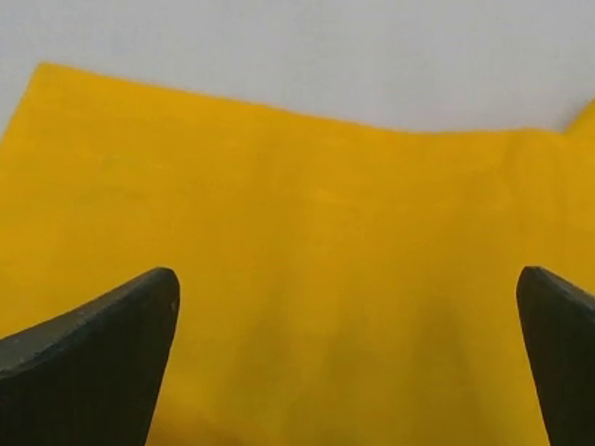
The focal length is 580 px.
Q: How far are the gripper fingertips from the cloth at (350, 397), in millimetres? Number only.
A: 84
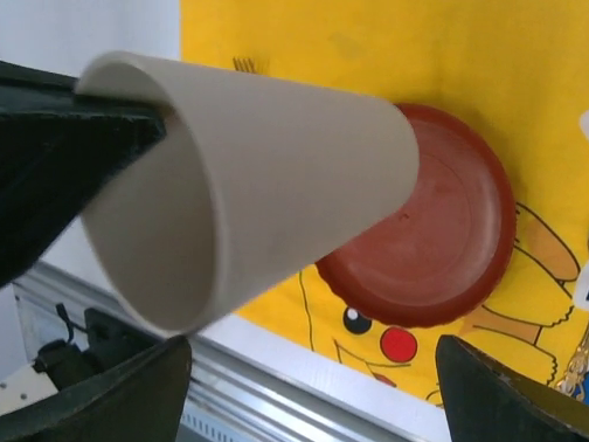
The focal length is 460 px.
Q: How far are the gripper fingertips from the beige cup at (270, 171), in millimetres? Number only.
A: 55
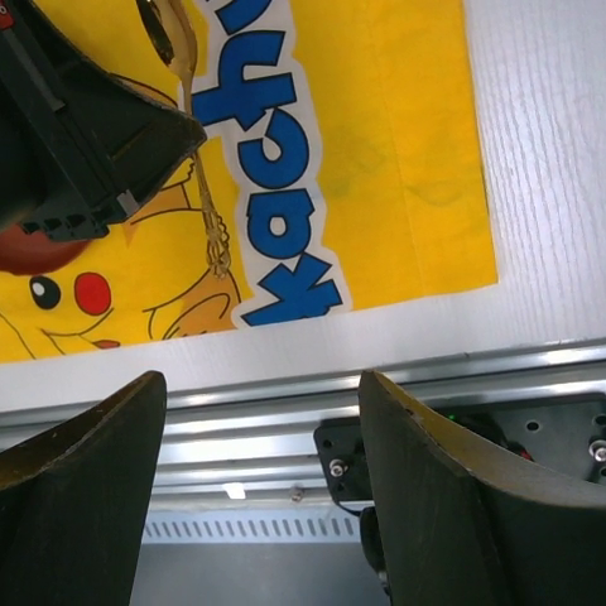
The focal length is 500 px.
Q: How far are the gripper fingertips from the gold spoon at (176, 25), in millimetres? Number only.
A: 237
